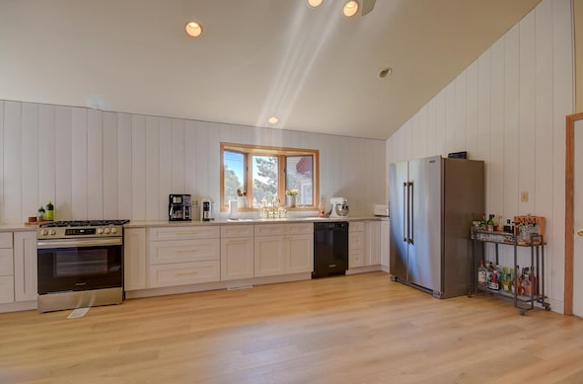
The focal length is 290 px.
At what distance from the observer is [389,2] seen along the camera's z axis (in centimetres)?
303

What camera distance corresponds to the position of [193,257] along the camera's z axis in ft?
12.5

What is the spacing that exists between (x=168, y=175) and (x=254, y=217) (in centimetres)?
143

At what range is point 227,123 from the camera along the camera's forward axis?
15.0 feet

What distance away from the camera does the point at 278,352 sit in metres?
2.32

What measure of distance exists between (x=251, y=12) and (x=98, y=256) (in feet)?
10.3

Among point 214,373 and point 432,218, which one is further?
point 432,218

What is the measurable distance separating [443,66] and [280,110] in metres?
2.35

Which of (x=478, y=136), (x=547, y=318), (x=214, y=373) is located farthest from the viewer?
(x=478, y=136)

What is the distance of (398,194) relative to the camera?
13.9 feet

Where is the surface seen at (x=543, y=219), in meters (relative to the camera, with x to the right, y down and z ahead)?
(2.82, 0.31, 3.22)

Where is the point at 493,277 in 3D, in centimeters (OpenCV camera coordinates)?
(247, 105, 350)

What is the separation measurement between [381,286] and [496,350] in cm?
182

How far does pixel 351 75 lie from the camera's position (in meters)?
3.92

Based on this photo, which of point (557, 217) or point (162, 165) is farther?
point (162, 165)

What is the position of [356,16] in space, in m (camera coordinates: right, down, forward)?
(0.69, -1.87, 3.12)

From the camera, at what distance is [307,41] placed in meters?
3.35

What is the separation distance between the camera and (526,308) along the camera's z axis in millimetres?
3184

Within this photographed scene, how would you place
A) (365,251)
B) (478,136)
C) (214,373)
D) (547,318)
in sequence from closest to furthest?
(214,373) < (547,318) < (478,136) < (365,251)

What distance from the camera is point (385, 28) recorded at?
10.8 feet

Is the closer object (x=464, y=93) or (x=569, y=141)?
(x=569, y=141)

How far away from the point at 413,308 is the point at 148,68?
4.09m

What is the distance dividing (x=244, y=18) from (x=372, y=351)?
3.31 metres
